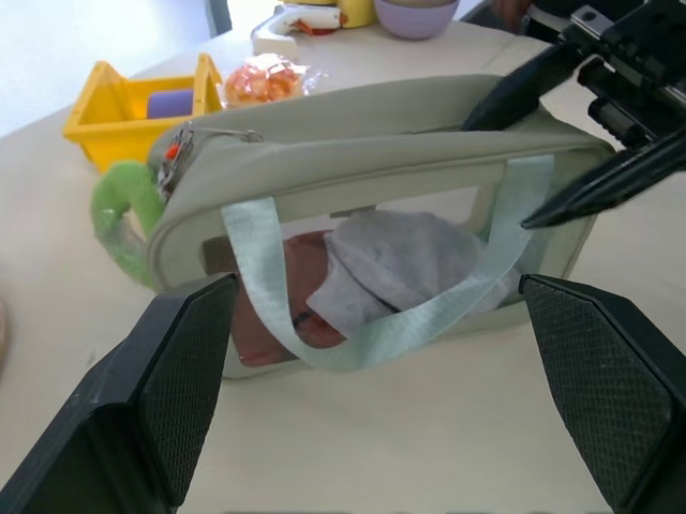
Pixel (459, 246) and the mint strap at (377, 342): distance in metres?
They're about 0.090 m apart.
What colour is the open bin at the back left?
Yellow
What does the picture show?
A robot gripper faces a zipped pouch with a clear window and a strap on a pale table, while another black gripper reaches in from the right and small items sit behind.
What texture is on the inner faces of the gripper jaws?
A fine grid-like mesh
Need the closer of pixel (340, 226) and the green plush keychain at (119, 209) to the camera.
Looks like the green plush keychain at (119, 209).
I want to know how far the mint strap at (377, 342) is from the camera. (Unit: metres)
The depth is 0.233 m.
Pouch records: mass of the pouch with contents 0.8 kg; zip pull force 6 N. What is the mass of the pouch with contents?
The pouch with its contents has a mass of 0.8 kg.
